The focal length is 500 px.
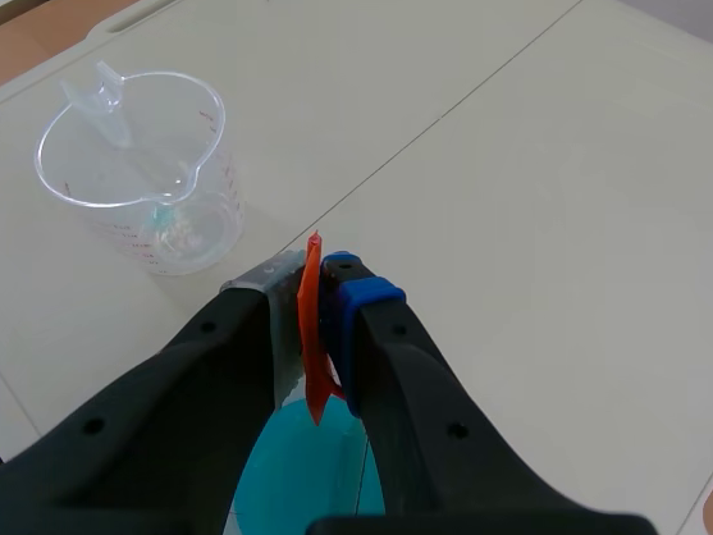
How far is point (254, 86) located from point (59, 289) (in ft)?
0.656

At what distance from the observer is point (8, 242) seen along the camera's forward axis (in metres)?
0.325

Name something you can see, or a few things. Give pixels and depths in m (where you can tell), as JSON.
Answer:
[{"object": "empty clear beaker", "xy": [144, 167]}, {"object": "orange handle", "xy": [311, 341], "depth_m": 0.119}]

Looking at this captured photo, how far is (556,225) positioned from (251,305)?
0.867 ft

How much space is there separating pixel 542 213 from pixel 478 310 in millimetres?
83

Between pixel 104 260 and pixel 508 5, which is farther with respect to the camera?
pixel 508 5

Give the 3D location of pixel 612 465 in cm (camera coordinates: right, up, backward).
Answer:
(13.0, -10.0, -25.0)

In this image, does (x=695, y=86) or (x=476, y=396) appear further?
(x=695, y=86)

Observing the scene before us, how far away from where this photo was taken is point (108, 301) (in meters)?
0.303

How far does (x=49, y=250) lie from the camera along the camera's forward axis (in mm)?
321

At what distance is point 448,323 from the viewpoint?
0.289 m

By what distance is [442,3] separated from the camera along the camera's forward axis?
1.388 feet

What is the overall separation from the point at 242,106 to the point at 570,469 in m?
0.320

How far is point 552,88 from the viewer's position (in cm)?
37.0

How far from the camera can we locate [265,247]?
12.44 inches

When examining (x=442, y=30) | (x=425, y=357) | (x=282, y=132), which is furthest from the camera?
(x=442, y=30)

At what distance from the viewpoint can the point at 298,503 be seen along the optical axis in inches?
9.00

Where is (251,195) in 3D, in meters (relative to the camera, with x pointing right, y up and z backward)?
(-0.070, 0.048, -0.336)
